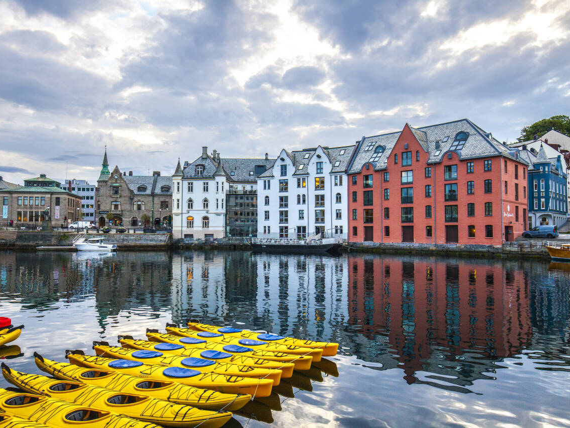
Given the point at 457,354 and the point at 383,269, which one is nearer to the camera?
the point at 457,354

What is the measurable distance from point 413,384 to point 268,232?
68296mm

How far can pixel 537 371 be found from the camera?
41.8ft

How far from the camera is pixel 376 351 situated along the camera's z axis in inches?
579

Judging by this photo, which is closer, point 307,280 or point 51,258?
point 307,280

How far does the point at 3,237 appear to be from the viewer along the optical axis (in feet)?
235

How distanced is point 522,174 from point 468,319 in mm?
52264

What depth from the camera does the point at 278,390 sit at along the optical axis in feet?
37.8

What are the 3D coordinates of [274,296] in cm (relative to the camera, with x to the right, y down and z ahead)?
(-71, 548, 2569)

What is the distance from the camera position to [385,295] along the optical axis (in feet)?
84.1

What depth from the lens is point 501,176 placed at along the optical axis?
55.0 meters

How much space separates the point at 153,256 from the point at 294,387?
170 ft

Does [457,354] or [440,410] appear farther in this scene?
[457,354]

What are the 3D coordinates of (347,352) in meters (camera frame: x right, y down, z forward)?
(2.33, 5.22, 14.56)

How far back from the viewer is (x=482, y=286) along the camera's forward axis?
95.2ft

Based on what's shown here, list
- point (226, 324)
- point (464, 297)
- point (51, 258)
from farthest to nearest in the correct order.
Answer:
point (51, 258)
point (464, 297)
point (226, 324)

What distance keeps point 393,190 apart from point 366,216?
6.75m

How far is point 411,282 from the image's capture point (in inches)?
1215

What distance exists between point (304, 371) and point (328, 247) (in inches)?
1950

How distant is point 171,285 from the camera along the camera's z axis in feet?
100

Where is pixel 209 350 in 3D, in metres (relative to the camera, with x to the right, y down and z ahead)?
(-2.53, 4.57, 12.83)

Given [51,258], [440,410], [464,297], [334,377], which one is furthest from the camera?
[51,258]

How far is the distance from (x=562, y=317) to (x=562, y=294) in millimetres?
7342
